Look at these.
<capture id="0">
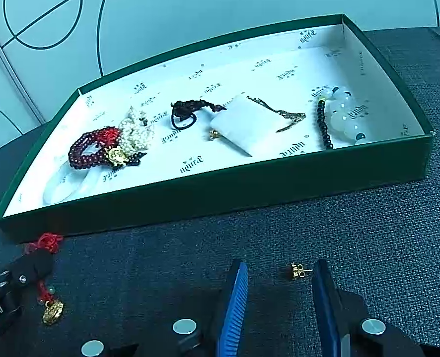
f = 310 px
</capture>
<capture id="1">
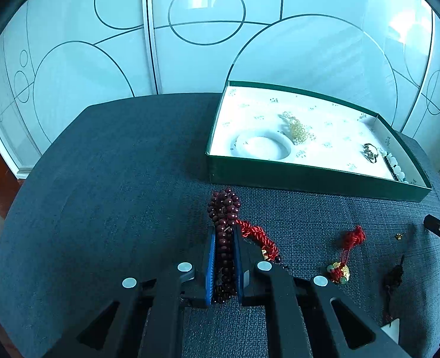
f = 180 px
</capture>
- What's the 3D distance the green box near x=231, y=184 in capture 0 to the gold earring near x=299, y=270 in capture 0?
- Approx. 0.057 meters.
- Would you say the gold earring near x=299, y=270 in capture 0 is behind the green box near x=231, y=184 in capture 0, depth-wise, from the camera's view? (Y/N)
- N.
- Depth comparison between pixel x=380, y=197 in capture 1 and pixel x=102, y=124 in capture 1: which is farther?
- Pixel x=102, y=124 in capture 1.
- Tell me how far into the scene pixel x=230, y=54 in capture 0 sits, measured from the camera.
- Approx. 0.316 meters.
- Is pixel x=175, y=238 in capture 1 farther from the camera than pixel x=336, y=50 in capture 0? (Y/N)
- N.
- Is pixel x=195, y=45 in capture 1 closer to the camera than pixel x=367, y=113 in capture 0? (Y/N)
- N.
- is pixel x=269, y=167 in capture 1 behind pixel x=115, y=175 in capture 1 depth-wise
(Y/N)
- N.
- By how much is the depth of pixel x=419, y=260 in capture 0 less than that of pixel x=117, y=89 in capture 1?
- 0.248 meters.
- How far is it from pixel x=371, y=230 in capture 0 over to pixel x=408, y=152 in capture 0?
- Approx. 0.045 meters.
